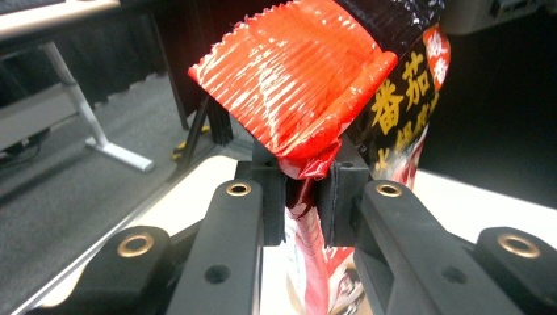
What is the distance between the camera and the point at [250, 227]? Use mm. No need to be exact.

62 millimeters.

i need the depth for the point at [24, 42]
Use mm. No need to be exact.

728 millimeters.

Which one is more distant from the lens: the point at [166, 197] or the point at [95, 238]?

The point at [95, 238].

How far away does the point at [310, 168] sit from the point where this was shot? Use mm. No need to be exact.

76 millimeters.

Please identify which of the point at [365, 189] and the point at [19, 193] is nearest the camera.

The point at [365, 189].

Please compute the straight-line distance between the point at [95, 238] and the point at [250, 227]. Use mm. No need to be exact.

1314 millimeters.

